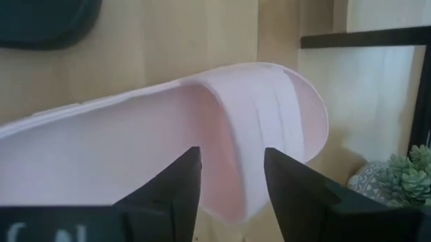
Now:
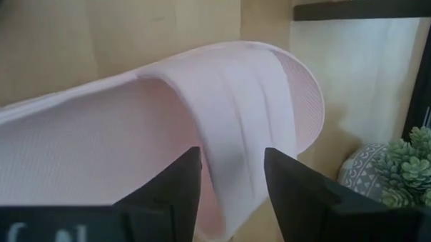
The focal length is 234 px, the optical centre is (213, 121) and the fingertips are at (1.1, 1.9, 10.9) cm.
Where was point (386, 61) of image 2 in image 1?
[384, 87]
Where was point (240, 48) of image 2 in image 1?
[260, 66]
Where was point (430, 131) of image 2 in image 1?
[429, 150]
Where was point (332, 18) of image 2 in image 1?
[334, 46]
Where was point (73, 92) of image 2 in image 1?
[132, 94]
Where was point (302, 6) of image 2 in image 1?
[307, 37]
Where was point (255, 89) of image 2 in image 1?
[270, 98]
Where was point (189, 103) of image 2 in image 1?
[225, 105]
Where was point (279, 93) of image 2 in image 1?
[289, 103]
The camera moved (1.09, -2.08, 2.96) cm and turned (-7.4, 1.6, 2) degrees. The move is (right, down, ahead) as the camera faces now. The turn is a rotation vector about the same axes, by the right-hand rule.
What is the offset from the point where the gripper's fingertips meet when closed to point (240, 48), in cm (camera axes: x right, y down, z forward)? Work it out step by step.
Same point in image 1: (260, 66)
Lens distortion: small
Without the rotation = (260, 66) rotated by (7.4, -1.6, -2) degrees = (252, 32)
Disparity in y = 32 - 48 = -16 px
Pixels from centre = 32 - 121 = -89 px
Depth = (focal length · move down - pixels from centre · move ahead) / disparity = (234 · (-2.08) - (-89) · 2.96) / (-16) = (-486.72 - (-263.44)) / (-16) = -223.28 / (-16) = 14.0 cm
Right of the camera = (x - centre x) · depth / focal length = (240 - 213) · 14.0 / 234 = 1.6 cm
Down from the camera = (y - centre y) · depth / focal length = (48 - 121) · 14.0 / 234 = -4.4 cm
From the fingertips = (right, down, depth) - fingertips = (1.6, -4.4, 14.0) - (1.1, 1.9, 10.9) = (0.5, -6.3, 3.1) cm
Between the fingers? no
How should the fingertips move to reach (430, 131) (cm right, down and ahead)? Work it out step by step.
Same point in image 1: (429, 150)
Lens distortion: small
Without the rotation = (429, 150) rotated by (7.4, -1.6, -2) degrees = (416, 112)
Disparity in y = 112 - 131 = -19 px
Pixels from centre = 112 - 121 = -9 px
Depth = (focal length · move down - pixels from centre · move ahead) / disparity = (234 · (-2.08) - (-9) · 2.96) / (-19) = (-486.72 - (-26.64)) / (-19) = -460.08 / (-19) = 24.2 cm
Right of the camera ≈ 22.7 cm
Down from the camera ≈ 1.1 cm
From the fingertips = (right, down, depth) - fingertips = (22.7, 1.1, 24.2) - (1.1, 1.9, 10.9) = (21.6, -0.8, 13.3) cm
Between the fingers? no
